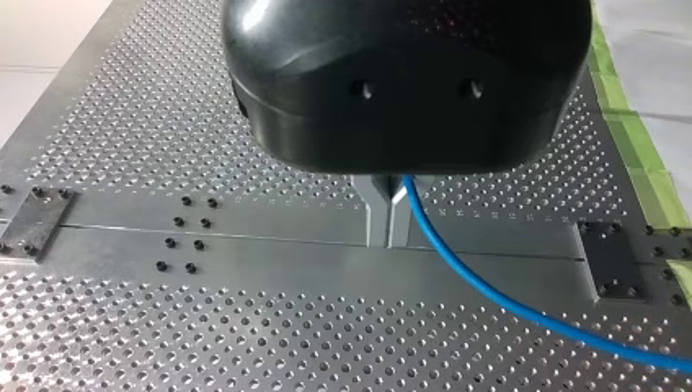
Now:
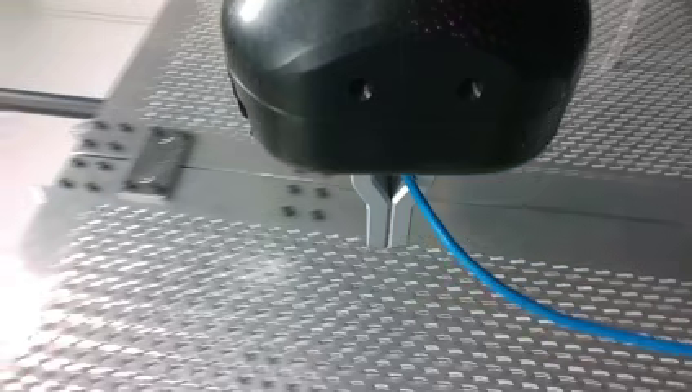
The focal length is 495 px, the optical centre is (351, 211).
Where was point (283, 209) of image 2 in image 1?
[159, 267]
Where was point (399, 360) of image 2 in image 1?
out of view
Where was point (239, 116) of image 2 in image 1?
[127, 173]
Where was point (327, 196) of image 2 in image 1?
[206, 252]
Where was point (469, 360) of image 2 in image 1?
out of view
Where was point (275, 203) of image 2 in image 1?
[152, 260]
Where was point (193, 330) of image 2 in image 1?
out of view
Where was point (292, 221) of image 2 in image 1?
[168, 278]
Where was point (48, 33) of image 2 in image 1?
out of view
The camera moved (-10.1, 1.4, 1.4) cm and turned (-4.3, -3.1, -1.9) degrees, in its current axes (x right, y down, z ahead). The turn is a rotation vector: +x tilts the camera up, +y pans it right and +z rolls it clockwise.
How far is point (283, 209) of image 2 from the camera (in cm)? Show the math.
Match in image 1: (159, 267)
Lens distortion: small
With the camera's turn undone = (159, 267) rotated by (4.3, 3.1, 1.9) degrees = (189, 223)
Shift in x = 189 - 283 = -94 px
Pixels from centre = 189 - 351 = -162 px
Depth = (focal length * move right - pixels from centre * move ahead) / shift = (495 * (-10.1) - (-162) * 1.4) / (-94) = (-4999.5 - (-226.8)) / (-94) = -4772.7 / (-94) = 50.8 cm
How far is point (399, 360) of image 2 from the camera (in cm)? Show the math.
Match in image 1: out of view, so can't triangulate
Depth ≈ 42.0 cm
